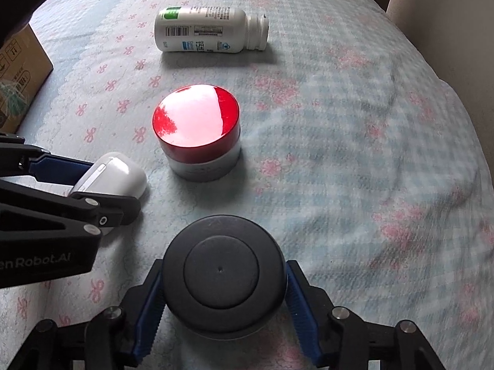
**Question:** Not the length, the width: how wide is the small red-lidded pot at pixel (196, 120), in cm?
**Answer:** 4.8 centimeters

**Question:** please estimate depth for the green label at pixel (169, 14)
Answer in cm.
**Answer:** 16.8 centimeters

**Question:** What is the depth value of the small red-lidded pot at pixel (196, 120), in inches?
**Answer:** 5.2 inches

